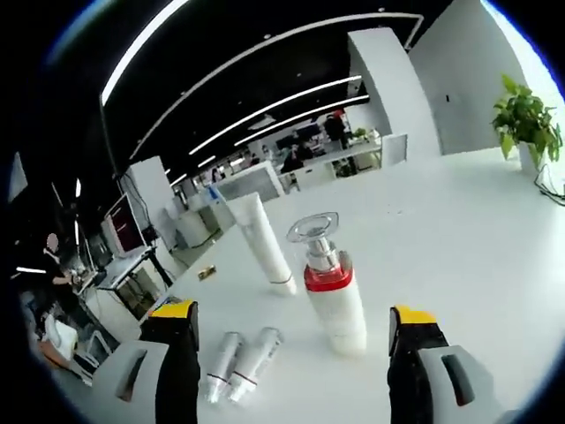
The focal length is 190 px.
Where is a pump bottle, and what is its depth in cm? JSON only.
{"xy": [334, 296], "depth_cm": 12.7}
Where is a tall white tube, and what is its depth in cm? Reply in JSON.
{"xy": [260, 240], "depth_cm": 27.2}
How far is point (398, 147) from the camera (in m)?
1.397
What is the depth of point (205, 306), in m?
0.355
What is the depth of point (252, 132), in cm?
499.1
